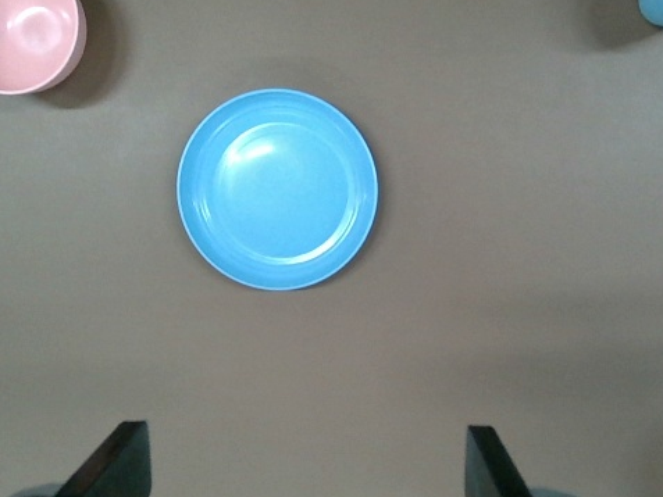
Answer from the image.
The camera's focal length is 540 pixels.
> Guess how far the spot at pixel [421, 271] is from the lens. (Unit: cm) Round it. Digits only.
56
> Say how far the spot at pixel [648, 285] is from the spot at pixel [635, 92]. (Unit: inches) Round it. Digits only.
8
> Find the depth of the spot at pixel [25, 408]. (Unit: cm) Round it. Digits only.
60
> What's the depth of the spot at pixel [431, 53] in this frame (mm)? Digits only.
531
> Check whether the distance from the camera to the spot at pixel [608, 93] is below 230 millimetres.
no
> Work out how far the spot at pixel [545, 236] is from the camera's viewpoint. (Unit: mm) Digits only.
545
